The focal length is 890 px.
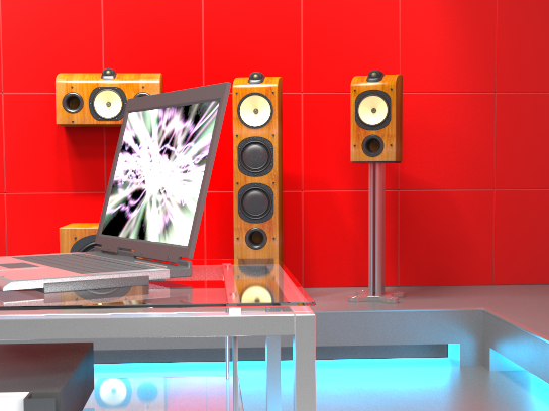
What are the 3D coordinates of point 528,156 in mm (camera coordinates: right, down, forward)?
(1315, -252, 4667)

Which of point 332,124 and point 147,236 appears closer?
point 147,236

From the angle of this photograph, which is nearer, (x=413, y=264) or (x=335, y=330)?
(x=335, y=330)

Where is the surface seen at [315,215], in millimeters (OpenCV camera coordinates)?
(209, 50, 4597)

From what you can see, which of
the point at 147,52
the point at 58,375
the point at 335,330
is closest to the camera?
the point at 58,375

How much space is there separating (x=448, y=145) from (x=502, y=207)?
1.40 ft

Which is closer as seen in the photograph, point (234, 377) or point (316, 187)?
point (234, 377)

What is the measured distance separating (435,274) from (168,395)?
11.0 ft

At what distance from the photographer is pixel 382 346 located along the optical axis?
4.05 metres

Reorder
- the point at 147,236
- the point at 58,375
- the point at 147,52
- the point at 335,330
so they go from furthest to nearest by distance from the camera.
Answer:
the point at 147,52 > the point at 335,330 > the point at 147,236 > the point at 58,375

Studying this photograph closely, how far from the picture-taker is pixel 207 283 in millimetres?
1243

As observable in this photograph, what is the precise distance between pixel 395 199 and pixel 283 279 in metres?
3.39

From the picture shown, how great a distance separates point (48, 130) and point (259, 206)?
3.98 feet

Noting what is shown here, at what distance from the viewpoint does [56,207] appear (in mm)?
4500

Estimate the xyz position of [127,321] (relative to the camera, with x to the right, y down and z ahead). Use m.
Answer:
(-0.17, 0.14, 1.04)

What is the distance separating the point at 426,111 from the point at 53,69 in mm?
1895

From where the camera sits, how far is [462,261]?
15.3ft

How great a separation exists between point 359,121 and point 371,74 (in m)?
0.22

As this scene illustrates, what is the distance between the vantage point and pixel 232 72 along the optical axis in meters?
4.54

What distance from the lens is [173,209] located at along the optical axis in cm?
134

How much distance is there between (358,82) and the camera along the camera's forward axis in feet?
13.4

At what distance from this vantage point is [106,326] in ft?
3.42

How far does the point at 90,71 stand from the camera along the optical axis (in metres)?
4.49
